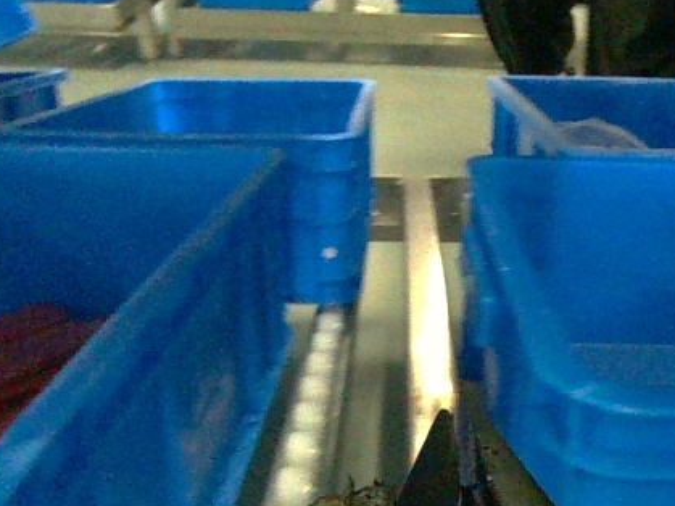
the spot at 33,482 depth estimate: 0.19 m
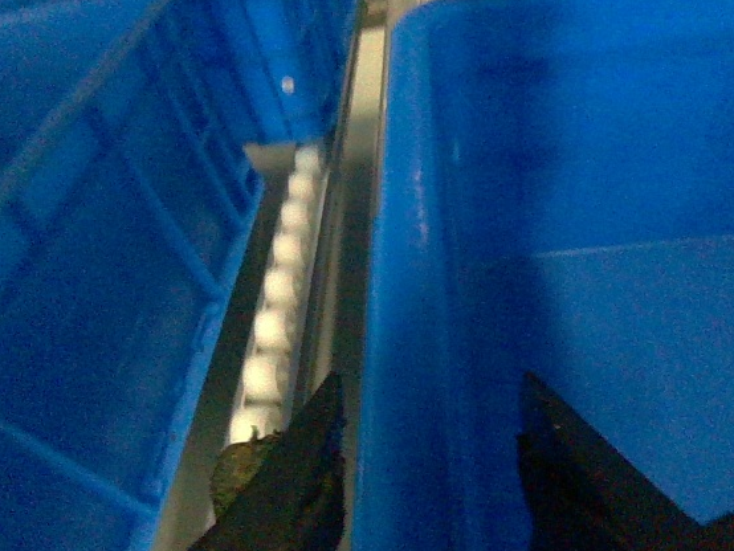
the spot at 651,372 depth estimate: 0.26 m
